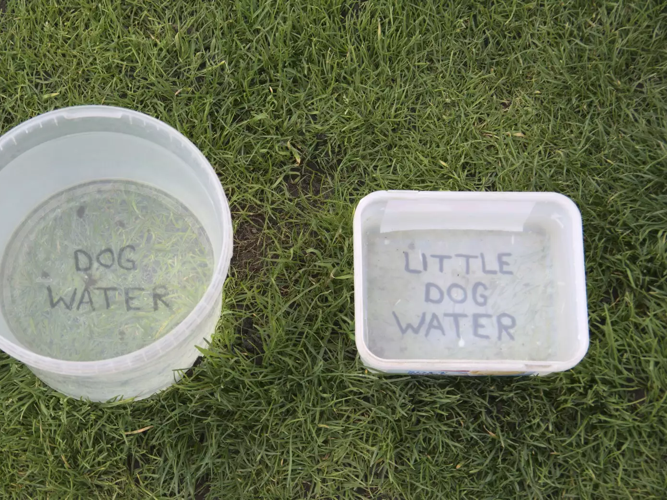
<question>Give me the depth of the round plastic tub located at (x=92, y=250). Tell me briefly.</question>
<answer>Approximately 77.6 cm.</answer>
